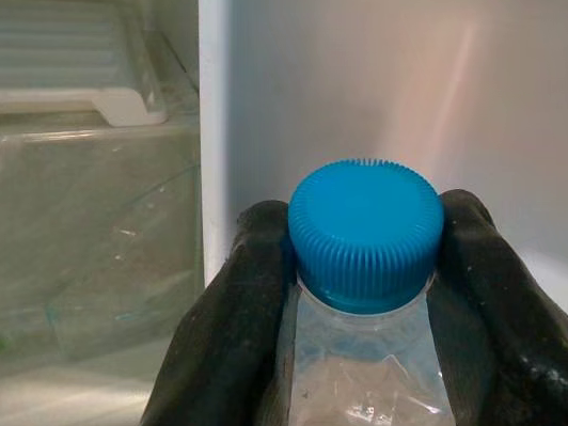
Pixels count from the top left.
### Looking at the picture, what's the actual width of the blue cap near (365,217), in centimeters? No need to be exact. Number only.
3

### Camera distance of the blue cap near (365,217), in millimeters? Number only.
79

